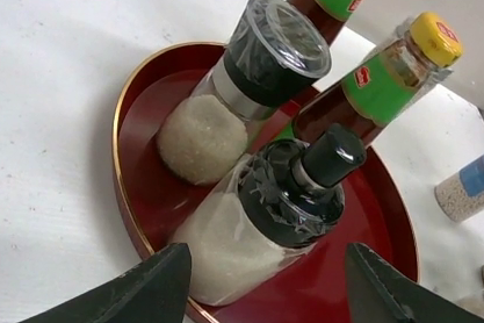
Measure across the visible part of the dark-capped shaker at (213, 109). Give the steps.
Real span ≈ 13.9 cm
Opposite edges: (162, 161), (305, 18)
Apparent span = √((305 - 162)² + (161 - 18)²) = 202 px
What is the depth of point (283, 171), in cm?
22.8
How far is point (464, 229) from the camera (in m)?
0.587
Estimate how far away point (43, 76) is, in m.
0.309
